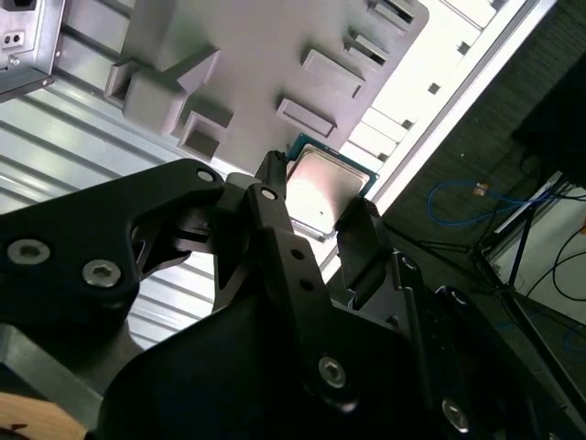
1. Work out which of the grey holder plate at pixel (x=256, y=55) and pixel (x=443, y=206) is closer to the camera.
Should be the grey holder plate at pixel (x=256, y=55).
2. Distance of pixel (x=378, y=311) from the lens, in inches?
Somewhere near 4.3 inches.
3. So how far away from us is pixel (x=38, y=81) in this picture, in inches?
I'd estimate 12.3 inches.
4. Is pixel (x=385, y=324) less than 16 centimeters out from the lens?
Yep.
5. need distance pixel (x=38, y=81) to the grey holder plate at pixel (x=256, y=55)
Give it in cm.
Best guess: 19.1 centimeters.
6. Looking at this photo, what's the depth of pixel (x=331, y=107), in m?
Approximately 0.340 meters.
